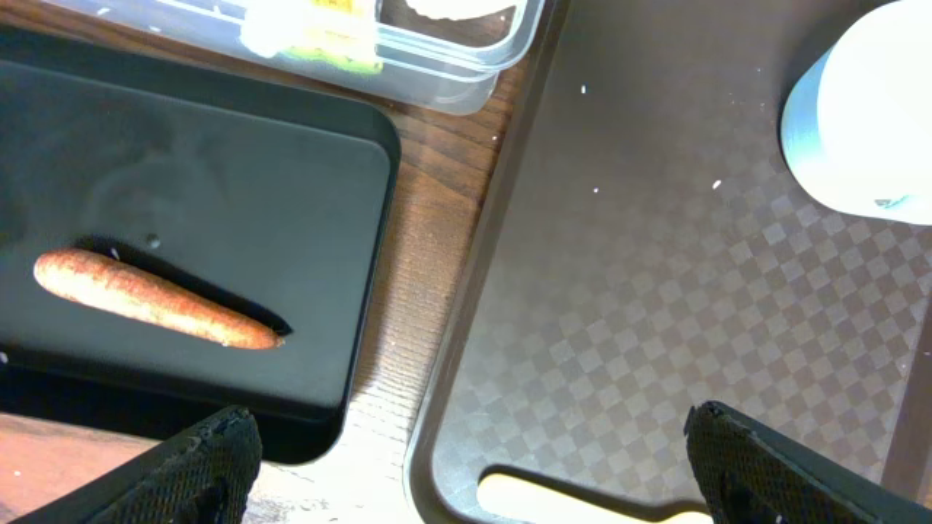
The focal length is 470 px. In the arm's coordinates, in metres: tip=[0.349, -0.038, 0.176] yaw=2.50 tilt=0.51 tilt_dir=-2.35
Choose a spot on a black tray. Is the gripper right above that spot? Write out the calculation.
Black tray: pixel (238, 166)
Spot straight below the gripper: (442, 333)
Error right in the image: about -0.121 m
Error up in the image: about 0.095 m
Image right, in the arm's axes = (cos(yaw), sin(yaw)) = (cos(2.50), sin(2.50)) = (-0.801, 0.598)
Image up, in the arm's axes = (-sin(yaw), cos(yaw)) = (-0.598, -0.801)
Move = error right * image right + error up * image up = -0.121 * (-0.801, 0.598) + 0.095 * (-0.598, -0.801) = (0.040, -0.148) m
Target = tip + move = (0.349, -0.038) + (0.040, -0.148) = (0.389, -0.186) m
Length of the move = sqrt(0.040^2 + (-0.148)^2) = 0.153 m
Lined up (within 0.02 m)? 0.153 >= 0.02, so no
